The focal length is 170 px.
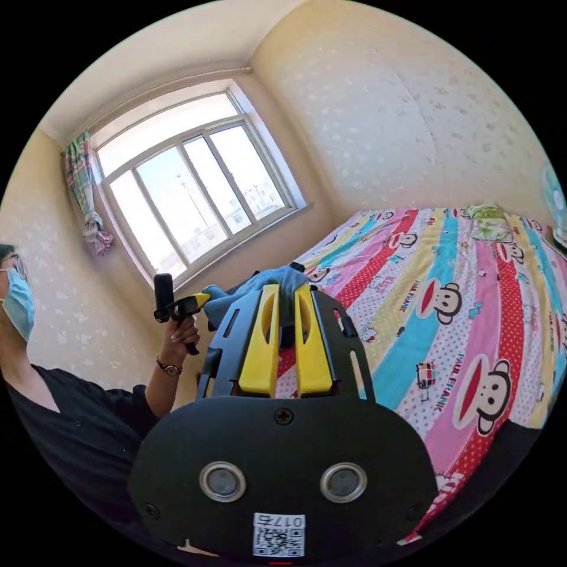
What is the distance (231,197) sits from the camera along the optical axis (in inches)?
57.81

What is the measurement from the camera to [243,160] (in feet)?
4.711

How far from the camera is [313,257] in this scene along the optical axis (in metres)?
1.106

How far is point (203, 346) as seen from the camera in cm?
136.4

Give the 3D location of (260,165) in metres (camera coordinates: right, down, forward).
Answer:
(-0.228, -1.363, 1.533)

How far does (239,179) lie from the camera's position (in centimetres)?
146.6

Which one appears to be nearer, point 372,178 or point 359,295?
point 359,295

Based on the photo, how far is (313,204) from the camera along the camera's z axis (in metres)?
1.633

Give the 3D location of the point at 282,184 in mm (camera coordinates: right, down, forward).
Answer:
(21, -1166, 1643)

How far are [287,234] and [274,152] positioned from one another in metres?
0.945

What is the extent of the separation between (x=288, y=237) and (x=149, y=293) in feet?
4.509

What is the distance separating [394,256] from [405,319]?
406mm

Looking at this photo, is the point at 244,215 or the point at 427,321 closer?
the point at 427,321

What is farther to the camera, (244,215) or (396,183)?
(244,215)

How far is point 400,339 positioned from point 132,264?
1716 mm

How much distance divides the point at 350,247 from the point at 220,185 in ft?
4.414

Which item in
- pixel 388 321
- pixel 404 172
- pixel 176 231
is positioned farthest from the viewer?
pixel 176 231

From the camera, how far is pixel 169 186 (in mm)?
1164

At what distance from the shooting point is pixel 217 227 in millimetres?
1475

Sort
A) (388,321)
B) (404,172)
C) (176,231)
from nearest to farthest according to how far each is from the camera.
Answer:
(388,321), (404,172), (176,231)

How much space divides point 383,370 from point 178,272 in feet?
5.331

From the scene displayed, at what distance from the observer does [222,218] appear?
1460 mm

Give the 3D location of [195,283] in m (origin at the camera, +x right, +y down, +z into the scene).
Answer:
(-0.733, -0.052, 1.313)
